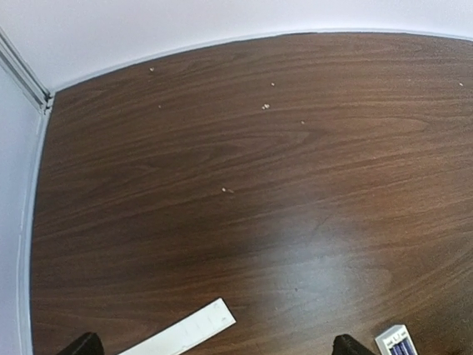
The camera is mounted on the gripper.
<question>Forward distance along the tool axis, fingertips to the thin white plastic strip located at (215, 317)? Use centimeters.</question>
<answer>13.8 centimeters.</answer>
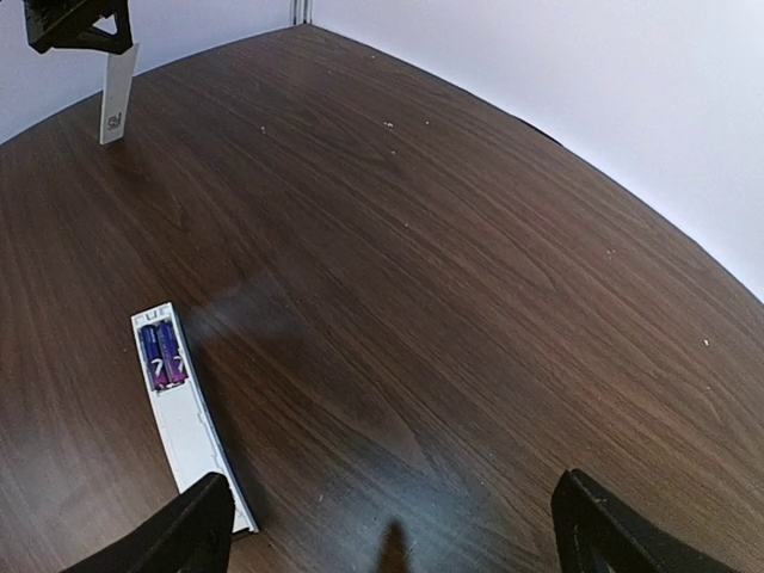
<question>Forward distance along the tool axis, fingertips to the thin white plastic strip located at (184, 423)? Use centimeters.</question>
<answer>8.3 centimeters.</answer>
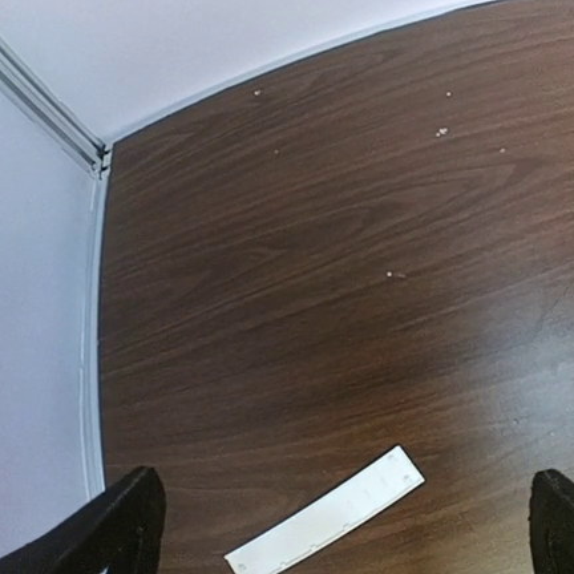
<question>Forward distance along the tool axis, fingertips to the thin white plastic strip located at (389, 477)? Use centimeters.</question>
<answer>12.5 centimeters.</answer>
